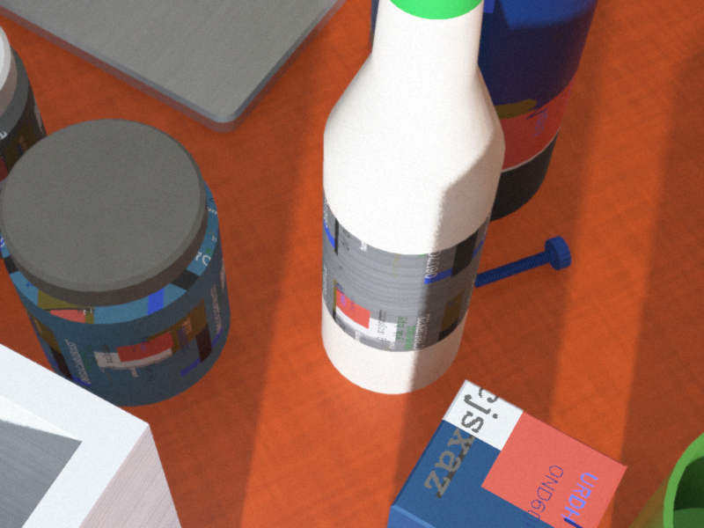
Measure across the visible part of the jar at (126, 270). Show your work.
True size ≈ 11.8 cm
Edge pixels: (63, 129), (181, 392)
Size in pixels = √((181 - 63)² + (392 - 129)²) = 288 px
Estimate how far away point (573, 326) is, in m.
0.518
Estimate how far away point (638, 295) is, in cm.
52.6
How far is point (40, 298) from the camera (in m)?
0.425
